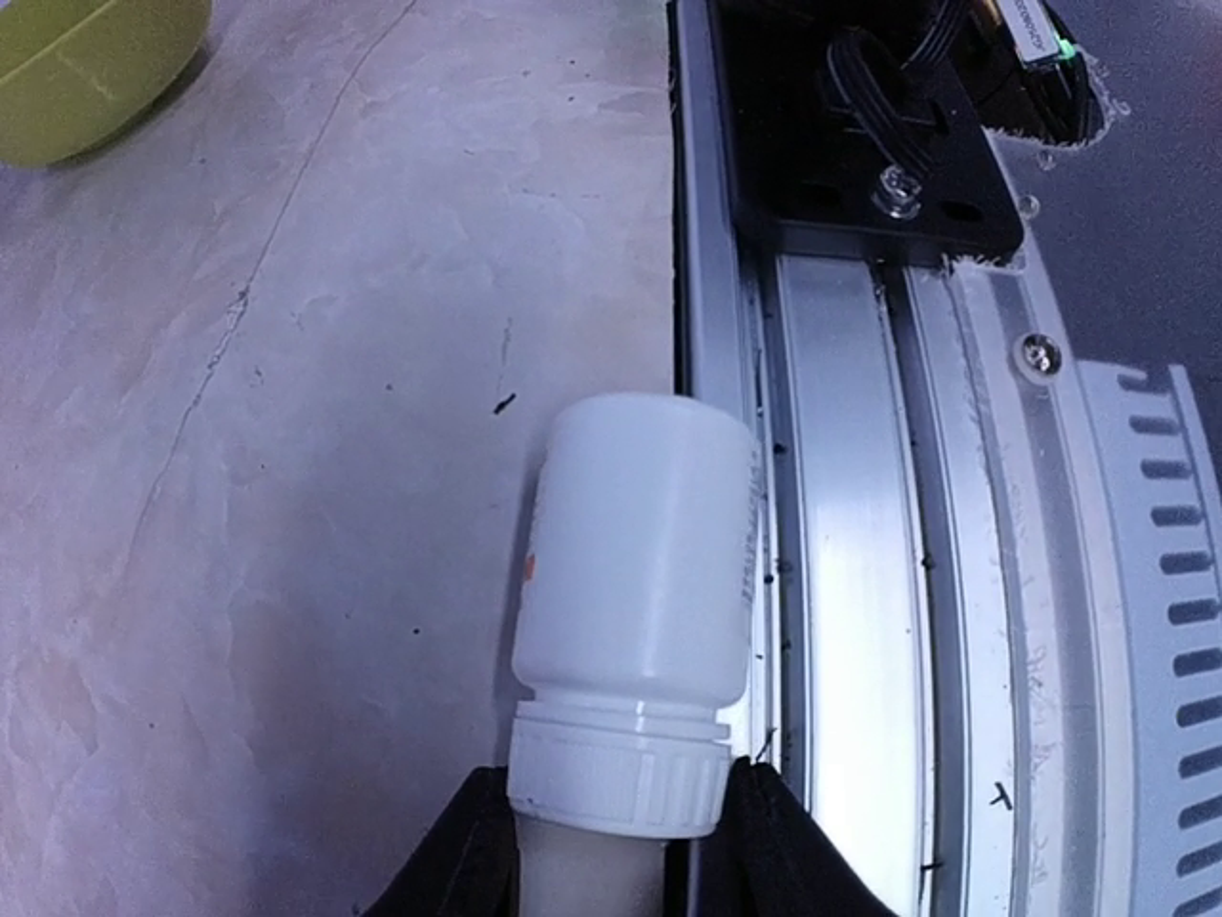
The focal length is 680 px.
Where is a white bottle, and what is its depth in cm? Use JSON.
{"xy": [634, 621], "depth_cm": 8.4}
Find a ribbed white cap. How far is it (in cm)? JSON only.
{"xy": [608, 782], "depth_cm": 7.7}
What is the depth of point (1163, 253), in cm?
14.0
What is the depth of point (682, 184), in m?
0.148
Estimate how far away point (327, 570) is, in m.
0.113
